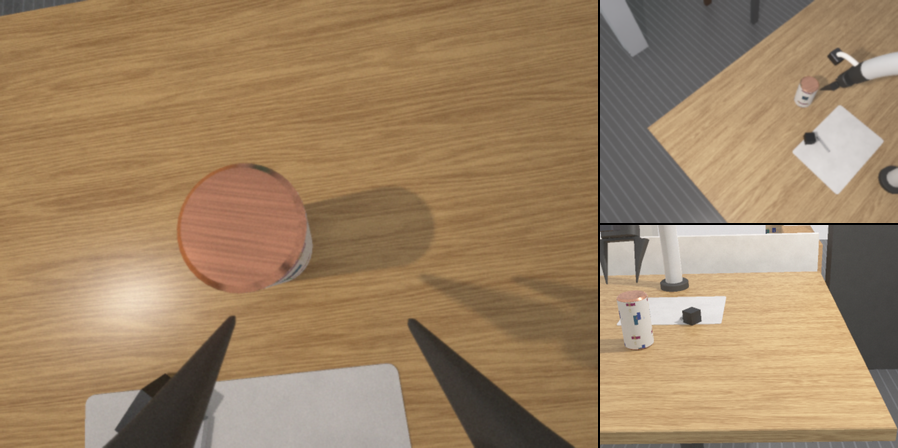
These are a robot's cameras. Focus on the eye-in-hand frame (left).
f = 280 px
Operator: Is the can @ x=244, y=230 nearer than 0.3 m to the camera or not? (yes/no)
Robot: Yes
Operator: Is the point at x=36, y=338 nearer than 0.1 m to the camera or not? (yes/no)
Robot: No
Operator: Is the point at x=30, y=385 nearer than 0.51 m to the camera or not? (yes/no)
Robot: Yes
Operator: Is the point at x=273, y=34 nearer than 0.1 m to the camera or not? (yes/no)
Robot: No
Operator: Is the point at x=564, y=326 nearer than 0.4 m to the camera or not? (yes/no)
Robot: Yes
